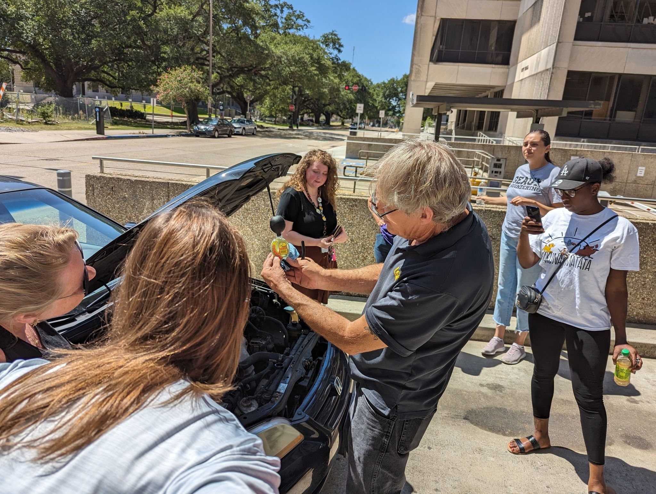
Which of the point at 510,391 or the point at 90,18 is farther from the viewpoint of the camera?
the point at 90,18

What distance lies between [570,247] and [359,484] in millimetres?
1973

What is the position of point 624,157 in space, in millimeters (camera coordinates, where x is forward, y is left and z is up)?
(14602, -10155, 3052)

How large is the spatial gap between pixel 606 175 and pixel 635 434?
2052mm

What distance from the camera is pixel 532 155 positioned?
4051 millimetres

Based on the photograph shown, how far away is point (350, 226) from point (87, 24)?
3454 cm

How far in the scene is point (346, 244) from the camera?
17.8ft

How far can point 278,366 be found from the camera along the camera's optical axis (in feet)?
8.14

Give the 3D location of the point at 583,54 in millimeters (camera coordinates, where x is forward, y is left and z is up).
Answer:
(21281, -12755, 9576)

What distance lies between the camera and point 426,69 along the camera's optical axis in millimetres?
31312

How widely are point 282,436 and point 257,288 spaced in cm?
158

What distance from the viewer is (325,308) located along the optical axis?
1891 millimetres

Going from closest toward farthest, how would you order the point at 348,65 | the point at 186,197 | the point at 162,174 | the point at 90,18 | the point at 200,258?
the point at 200,258
the point at 186,197
the point at 162,174
the point at 90,18
the point at 348,65

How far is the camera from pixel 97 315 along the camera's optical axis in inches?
96.7

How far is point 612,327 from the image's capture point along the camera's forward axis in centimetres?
495

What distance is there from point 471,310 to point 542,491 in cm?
187

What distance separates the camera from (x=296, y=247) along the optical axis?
364 cm

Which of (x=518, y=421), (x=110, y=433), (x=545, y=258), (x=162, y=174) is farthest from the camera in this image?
(x=162, y=174)

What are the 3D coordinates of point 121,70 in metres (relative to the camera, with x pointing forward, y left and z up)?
(33.91, 16.38, 14.01)

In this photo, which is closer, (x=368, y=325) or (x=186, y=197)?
(x=368, y=325)

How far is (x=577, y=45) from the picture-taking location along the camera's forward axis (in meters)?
21.2

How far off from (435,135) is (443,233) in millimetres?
5549

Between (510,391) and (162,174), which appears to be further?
(162,174)
